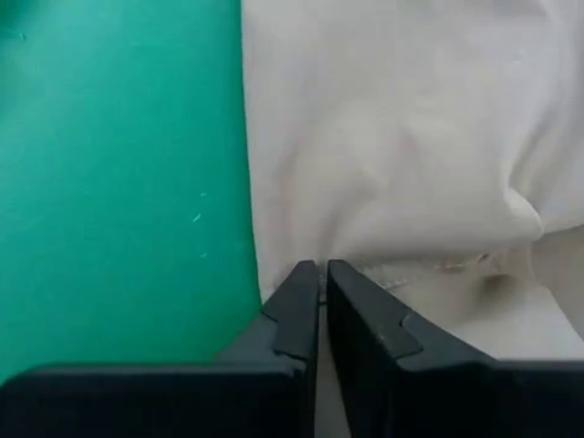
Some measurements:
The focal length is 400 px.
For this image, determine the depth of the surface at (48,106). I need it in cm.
11.7 centimetres

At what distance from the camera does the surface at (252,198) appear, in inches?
4.6 inches

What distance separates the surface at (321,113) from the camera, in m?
0.125 metres

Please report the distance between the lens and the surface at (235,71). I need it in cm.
13.1 centimetres

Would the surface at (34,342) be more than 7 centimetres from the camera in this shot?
yes

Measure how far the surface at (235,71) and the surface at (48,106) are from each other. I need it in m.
0.060 metres

